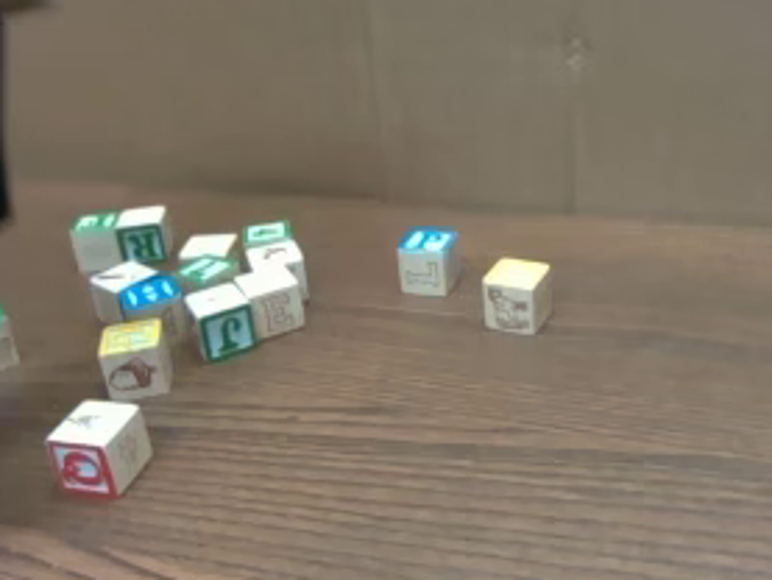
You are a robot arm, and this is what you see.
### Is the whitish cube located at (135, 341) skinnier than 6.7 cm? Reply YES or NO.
YES

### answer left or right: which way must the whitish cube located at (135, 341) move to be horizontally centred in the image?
Right

